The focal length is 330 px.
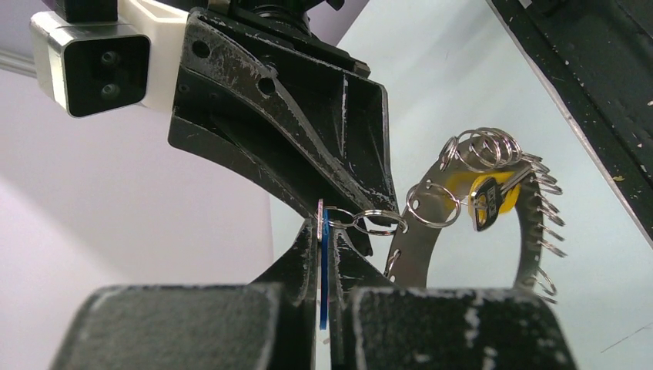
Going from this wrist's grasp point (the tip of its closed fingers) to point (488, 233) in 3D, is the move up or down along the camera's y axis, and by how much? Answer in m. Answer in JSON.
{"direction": "down", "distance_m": 0.039}

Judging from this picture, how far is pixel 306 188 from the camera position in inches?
6.47

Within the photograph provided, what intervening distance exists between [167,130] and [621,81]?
92.7 centimetres

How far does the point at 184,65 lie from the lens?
0.15 metres

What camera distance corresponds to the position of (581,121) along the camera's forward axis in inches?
13.22

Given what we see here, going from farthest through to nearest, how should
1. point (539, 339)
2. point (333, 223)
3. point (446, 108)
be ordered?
1. point (446, 108)
2. point (333, 223)
3. point (539, 339)

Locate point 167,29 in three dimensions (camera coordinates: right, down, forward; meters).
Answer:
(-0.079, -0.076, 0.161)

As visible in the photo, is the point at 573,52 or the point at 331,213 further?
the point at 573,52

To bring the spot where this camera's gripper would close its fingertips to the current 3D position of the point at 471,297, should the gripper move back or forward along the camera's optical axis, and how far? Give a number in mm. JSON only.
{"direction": "back", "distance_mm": 115}

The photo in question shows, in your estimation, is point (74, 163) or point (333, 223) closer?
point (333, 223)

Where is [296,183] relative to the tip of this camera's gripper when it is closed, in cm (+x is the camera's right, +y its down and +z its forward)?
(-1.5, -2.0, 1.5)

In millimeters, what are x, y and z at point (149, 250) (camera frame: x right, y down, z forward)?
(-394, 143, 721)

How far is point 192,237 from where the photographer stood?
78.8 centimetres

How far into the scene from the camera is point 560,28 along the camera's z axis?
36.4 centimetres

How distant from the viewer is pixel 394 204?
0.476 feet

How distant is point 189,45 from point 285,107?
0.05 metres

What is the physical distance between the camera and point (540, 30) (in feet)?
1.25

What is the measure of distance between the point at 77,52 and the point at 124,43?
20mm

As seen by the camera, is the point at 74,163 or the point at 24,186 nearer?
the point at 24,186

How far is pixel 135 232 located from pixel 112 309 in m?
0.81

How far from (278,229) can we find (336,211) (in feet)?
2.41

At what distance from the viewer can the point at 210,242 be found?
0.81 m

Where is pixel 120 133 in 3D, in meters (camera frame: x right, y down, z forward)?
(-0.520, -0.129, 0.819)

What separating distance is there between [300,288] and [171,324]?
0.150 ft

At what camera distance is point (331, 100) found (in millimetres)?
172

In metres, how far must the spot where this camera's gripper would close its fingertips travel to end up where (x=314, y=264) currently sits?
0.06

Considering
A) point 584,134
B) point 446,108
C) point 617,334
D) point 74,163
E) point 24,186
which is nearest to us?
point 617,334
